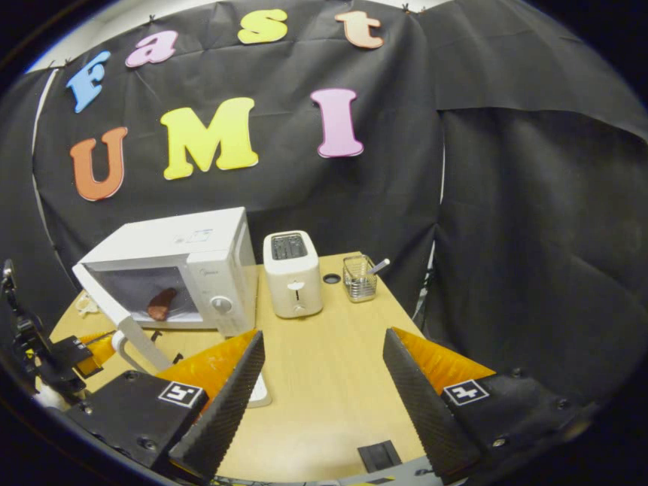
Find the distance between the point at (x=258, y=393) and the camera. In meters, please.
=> 0.332 m
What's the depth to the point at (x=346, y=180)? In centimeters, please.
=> 87.4 cm
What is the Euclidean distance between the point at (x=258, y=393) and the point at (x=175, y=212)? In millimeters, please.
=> 784 mm
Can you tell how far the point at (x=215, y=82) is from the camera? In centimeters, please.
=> 62.9 cm
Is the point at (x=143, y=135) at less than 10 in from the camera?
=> No
